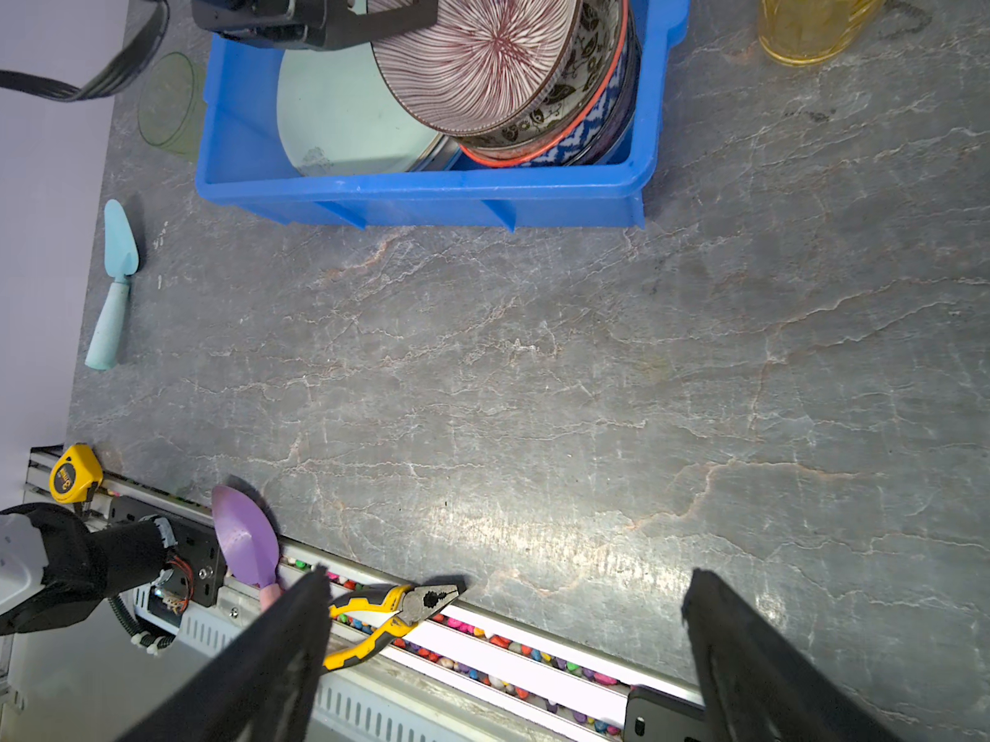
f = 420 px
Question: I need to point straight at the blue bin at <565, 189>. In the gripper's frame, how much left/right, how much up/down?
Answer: Right: 34 millimeters / up: 62 millimeters.

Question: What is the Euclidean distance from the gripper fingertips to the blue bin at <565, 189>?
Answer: 194 millimeters.

